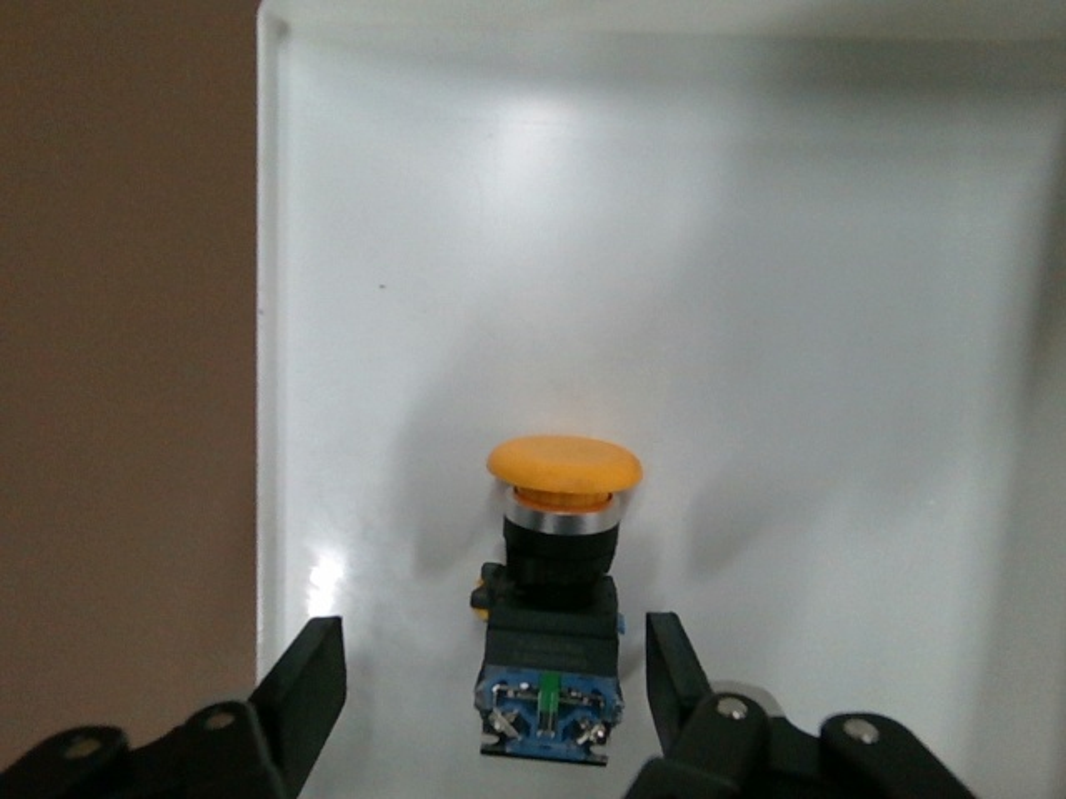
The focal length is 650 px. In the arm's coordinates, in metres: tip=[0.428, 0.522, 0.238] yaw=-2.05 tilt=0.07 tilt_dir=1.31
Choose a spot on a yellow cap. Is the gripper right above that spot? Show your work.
Yellow cap: at (557, 473)
Where the gripper would land: (495, 633)
Error right in the image ~ 0.016 m
Error up in the image ~ 0.040 m
Image right, in the arm's axes = (cos(yaw), sin(yaw)) = (cos(-2.05), sin(-2.05)) = (-0.461, -0.887)
Image up, in the arm's axes = (-sin(yaw), cos(yaw)) = (0.887, -0.461)
Move = error right * image right + error up * image up = 0.016 * (-0.461, -0.887) + 0.040 * (0.887, -0.461) = (0.028, -0.033) m
Goal = tip + move = (0.428, 0.522) + (0.028, -0.033) = (0.456, 0.489) m
Length of the move = sqrt(0.028**2 + (-0.033)**2) = 0.043 m
Lined up (within 0.02 m)? 0.043 >= 0.02, so no
